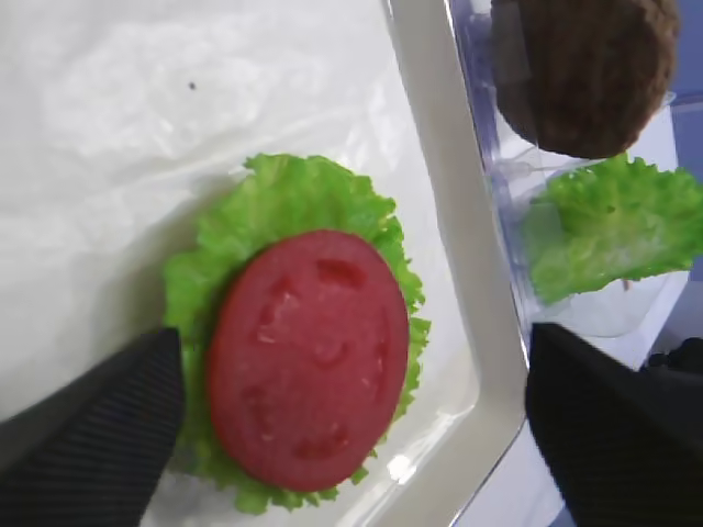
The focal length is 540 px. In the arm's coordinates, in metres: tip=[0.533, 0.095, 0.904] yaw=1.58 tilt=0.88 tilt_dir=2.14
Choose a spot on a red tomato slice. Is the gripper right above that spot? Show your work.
Red tomato slice: at (305, 368)
Where the gripper would land: (235, 341)
Gap right in the image ≈ 0.026 m
Gap up in the image ≈ -0.010 m
Image right, in the arm's axes = (cos(yaw), sin(yaw)) = (cos(1.58), sin(1.58)) = (-0.009, 1.000)
Image up, in the arm's axes = (-sin(yaw), cos(yaw)) = (-1.000, -0.009)
Move = gap right × image right + gap up × image up = 0.026 × (-0.009, 1.000) + (-0.010) × (-1.000, -0.009) = (0.010, 0.026) m
Target = tip + move = (0.533, 0.095) + (0.010, 0.026) = (0.543, 0.121) m
Distance to move = √(0.010² + 0.026²) = 0.028 m
Lined up (within 0.02 m)? 0.028 ≥ 0.02, so no
